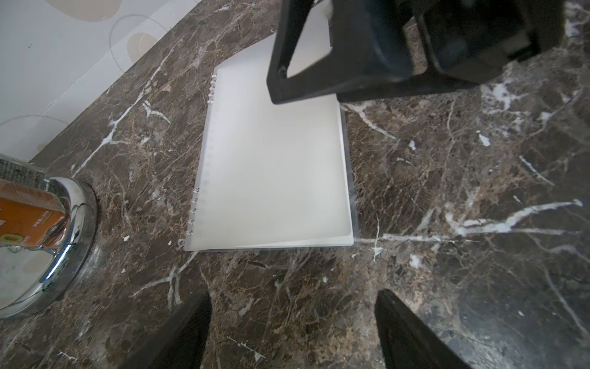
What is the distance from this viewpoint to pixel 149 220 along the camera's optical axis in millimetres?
221

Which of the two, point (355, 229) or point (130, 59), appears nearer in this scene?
point (355, 229)

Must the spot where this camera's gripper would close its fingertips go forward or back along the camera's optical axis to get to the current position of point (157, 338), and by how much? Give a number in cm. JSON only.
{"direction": "back", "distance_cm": 2.8}

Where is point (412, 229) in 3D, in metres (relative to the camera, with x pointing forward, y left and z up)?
(0.161, -0.093, -0.033)

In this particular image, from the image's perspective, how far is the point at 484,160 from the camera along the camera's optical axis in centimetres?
16.6

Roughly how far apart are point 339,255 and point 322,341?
5.7 cm

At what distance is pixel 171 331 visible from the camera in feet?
0.227

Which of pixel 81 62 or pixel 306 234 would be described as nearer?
pixel 306 234

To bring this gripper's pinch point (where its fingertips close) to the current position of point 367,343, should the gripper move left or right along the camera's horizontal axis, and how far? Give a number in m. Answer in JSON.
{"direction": "right", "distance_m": 0.052}

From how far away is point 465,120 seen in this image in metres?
0.180

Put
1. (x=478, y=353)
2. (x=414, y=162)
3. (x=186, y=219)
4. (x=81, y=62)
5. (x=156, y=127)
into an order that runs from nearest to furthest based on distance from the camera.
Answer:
(x=478, y=353) → (x=414, y=162) → (x=186, y=219) → (x=156, y=127) → (x=81, y=62)

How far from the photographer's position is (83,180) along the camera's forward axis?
0.268 meters

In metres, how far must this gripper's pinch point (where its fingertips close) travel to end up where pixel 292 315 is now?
0.077

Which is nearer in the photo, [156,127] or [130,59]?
[156,127]

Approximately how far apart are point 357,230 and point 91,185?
0.323 m

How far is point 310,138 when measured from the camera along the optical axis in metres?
0.209

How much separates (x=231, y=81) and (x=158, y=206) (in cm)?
16.5

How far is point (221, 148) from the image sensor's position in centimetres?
23.0

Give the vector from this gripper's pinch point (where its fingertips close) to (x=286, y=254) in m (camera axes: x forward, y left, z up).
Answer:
(0.080, 0.005, -0.005)

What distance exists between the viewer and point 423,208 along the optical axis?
16.4 centimetres

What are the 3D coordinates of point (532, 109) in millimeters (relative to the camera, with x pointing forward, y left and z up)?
(171, -199, 58)

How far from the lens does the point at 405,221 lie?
6.46 inches

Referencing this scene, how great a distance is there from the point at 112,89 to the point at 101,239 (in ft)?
0.760

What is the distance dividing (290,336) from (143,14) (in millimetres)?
488

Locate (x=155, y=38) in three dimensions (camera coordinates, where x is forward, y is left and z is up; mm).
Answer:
(369, 247, 244)

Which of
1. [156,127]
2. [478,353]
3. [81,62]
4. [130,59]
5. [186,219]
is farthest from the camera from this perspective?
[130,59]

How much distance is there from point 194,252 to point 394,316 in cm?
17.7
